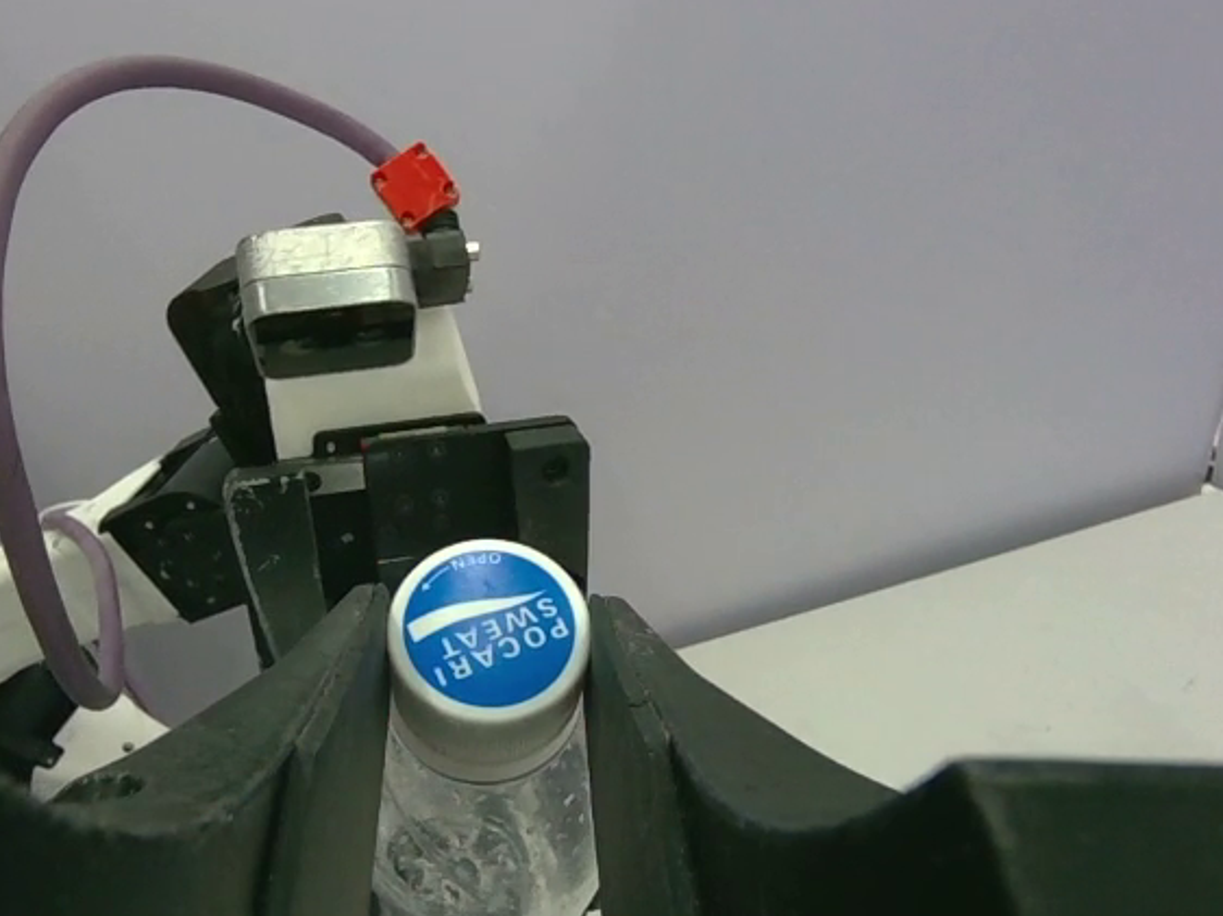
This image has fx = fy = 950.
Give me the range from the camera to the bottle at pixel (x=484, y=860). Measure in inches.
Around 6.2 in
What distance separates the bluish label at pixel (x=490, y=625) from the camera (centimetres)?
Around 13.3 cm
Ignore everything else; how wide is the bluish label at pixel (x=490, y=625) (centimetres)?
Around 2.4 cm
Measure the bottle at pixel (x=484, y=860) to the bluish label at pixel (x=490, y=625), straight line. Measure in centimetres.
Around 4.9 cm
